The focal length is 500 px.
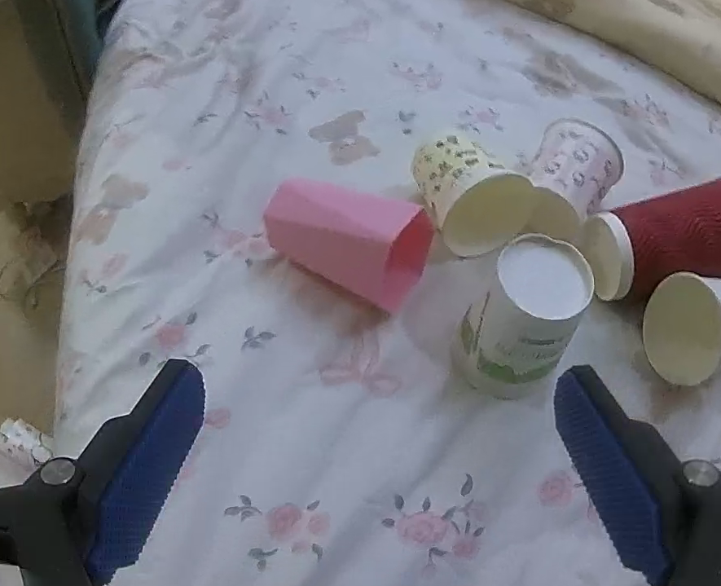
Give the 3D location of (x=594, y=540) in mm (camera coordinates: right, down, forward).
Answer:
(124, 138, 228)

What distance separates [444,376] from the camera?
292 mm

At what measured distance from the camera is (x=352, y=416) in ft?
0.898

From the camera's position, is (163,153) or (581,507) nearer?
(581,507)

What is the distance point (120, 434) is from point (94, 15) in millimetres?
576

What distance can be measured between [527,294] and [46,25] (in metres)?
0.531

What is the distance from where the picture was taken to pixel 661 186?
385 mm

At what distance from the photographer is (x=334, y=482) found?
0.818ft

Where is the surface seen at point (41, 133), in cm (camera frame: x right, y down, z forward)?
(-56.6, -26.2, 71.9)

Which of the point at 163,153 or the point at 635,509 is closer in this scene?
the point at 635,509

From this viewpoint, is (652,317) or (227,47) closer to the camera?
(652,317)

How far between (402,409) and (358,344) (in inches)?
1.92

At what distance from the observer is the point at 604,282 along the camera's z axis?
30.8cm

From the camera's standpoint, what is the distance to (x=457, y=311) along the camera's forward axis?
318 mm

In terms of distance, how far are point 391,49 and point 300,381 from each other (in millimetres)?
372

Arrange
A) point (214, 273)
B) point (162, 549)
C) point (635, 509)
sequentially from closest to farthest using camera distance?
1. point (635, 509)
2. point (162, 549)
3. point (214, 273)

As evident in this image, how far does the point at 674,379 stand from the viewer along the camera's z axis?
270 millimetres

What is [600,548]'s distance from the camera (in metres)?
0.225

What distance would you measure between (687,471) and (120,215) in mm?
356

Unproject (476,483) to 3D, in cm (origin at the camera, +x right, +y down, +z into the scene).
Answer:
(6.1, 10.4, 25.3)

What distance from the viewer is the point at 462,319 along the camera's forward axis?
312 mm

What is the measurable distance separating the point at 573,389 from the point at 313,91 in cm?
40.1

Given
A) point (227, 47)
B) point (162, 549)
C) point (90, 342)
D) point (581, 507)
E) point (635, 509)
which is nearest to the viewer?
point (635, 509)
